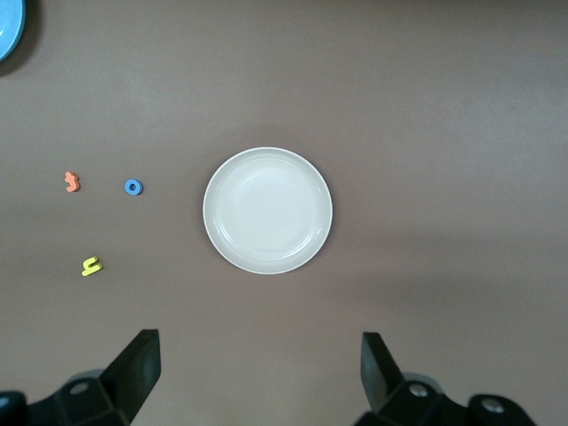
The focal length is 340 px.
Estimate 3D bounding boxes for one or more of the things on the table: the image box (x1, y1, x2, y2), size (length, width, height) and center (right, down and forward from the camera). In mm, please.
white plate: [203, 147, 333, 274]; [194, 194, 19]; [-25, -2, 542] mm

